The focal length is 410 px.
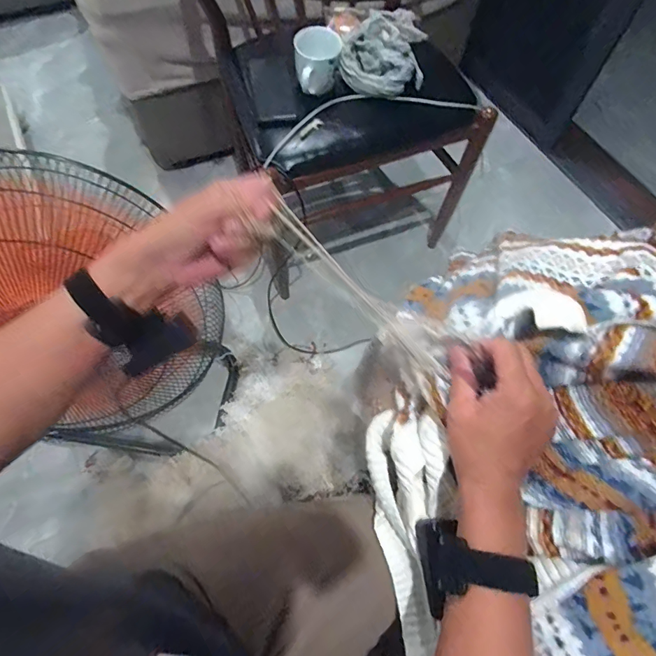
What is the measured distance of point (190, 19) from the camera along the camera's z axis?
85.3cm

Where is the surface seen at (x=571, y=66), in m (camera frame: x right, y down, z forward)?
(0.667, -0.717, 1.122)

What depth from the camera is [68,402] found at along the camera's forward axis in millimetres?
339

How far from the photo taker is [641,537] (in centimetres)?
29.1

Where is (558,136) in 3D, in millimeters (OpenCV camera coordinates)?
(665, -554, 1184)

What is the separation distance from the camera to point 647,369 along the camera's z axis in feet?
0.943

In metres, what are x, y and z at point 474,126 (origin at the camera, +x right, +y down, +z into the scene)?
(0.281, -0.387, 0.786)

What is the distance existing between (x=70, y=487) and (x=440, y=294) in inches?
32.67

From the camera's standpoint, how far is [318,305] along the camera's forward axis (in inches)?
41.05

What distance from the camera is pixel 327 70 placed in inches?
28.43

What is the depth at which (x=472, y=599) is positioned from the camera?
277 millimetres

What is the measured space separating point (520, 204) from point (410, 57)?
0.739 metres

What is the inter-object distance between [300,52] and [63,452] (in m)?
0.891

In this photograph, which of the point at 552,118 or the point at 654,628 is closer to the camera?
the point at 654,628

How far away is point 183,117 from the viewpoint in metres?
1.241

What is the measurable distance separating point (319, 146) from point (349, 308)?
403mm

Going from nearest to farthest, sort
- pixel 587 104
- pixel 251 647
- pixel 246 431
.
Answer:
pixel 251 647 → pixel 246 431 → pixel 587 104

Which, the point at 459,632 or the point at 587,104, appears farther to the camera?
the point at 587,104

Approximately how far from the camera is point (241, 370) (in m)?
0.954

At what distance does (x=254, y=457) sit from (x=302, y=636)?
484 millimetres

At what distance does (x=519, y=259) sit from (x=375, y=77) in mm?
530

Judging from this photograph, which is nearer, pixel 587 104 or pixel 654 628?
pixel 654 628

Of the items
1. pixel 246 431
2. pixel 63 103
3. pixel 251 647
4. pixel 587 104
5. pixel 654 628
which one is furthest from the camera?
pixel 63 103
